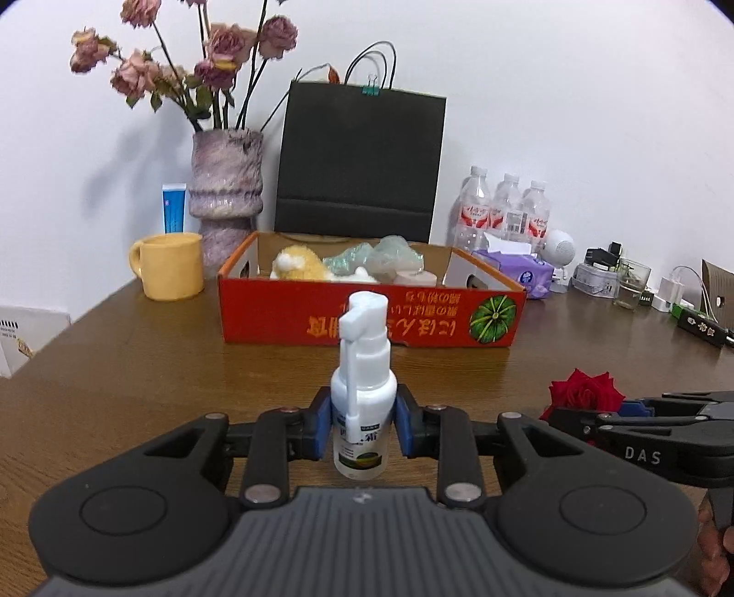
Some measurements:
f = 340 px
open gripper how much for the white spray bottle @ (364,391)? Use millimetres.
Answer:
25 millimetres
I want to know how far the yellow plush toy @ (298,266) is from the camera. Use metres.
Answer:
0.363 metres
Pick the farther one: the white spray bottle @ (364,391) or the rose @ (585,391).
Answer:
The rose
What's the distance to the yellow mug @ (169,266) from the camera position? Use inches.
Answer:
15.6 inches
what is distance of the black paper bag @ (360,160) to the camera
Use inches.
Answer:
19.7 inches
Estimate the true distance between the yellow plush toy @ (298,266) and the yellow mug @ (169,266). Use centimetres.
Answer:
18.7 centimetres
